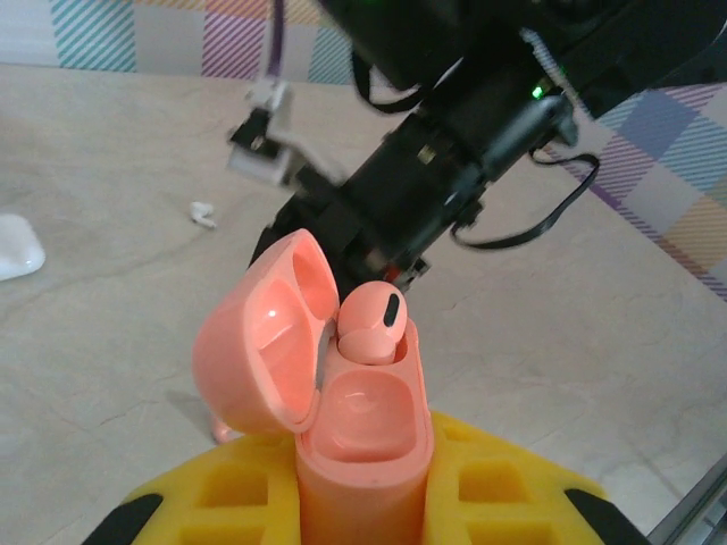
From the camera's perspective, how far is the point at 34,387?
277mm

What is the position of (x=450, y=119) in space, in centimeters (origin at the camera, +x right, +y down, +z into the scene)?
(4.4, -7.2, 20.8)

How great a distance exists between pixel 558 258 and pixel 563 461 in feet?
0.951

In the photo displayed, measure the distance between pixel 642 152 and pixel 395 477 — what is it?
0.881 metres

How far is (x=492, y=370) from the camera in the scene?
404 millimetres

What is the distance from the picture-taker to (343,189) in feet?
0.747

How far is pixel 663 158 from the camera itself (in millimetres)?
732

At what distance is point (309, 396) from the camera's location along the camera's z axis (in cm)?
6.8

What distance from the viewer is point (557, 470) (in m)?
0.064

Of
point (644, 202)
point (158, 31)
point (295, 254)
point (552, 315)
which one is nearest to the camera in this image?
point (295, 254)

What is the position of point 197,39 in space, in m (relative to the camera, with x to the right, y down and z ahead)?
(-0.220, -0.324, 0.609)

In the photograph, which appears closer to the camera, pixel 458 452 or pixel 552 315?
pixel 458 452

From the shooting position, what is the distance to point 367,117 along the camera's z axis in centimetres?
69.5

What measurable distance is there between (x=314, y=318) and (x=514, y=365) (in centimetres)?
37.5

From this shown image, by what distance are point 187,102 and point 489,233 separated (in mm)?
420

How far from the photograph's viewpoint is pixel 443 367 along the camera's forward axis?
390 millimetres

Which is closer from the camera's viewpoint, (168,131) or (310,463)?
(310,463)

